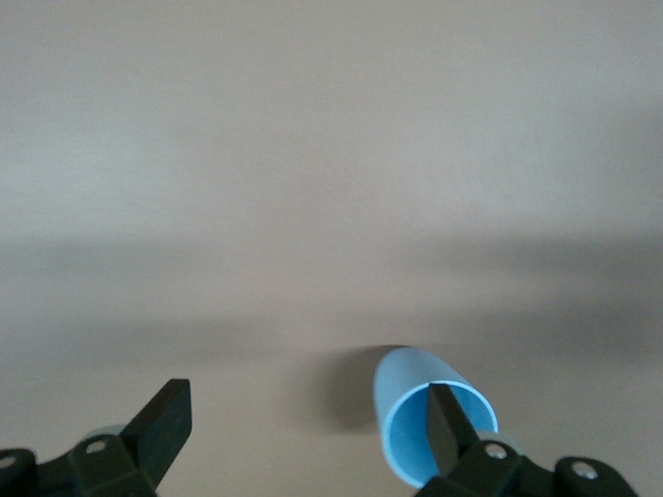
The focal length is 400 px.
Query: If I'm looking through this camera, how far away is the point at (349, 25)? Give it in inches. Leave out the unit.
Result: 13.0
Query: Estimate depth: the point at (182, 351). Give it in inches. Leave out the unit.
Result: 14.0
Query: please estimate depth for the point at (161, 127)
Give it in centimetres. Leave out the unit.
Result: 33.2
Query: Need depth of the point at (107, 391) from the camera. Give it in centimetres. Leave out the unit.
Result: 35.5
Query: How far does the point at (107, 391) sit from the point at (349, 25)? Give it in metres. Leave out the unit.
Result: 0.380
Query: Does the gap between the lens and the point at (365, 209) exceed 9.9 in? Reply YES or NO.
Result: YES
